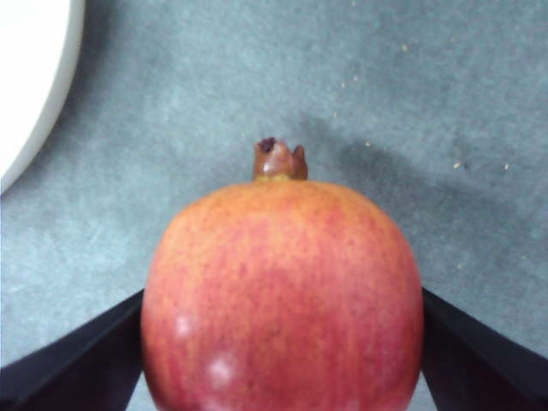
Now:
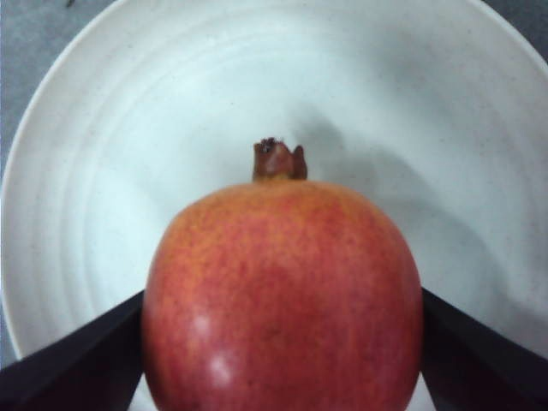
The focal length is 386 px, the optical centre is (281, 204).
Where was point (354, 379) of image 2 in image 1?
moved
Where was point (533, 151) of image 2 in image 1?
out of view
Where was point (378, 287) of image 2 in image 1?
moved
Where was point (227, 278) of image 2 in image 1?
moved
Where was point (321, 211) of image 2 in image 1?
moved
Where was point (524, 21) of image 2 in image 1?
out of view
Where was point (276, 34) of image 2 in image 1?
out of view
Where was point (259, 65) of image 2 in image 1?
out of view
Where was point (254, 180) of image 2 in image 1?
moved
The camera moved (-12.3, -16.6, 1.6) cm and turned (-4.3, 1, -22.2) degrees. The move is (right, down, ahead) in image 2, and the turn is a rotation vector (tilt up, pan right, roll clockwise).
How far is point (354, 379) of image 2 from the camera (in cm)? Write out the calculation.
In image 1: it moved, so can't triangulate
Estimated depth ≈ 7.5 cm
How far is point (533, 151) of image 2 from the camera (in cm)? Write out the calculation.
In image 1: out of view, so can't triangulate
Estimated depth ≈ 13.2 cm
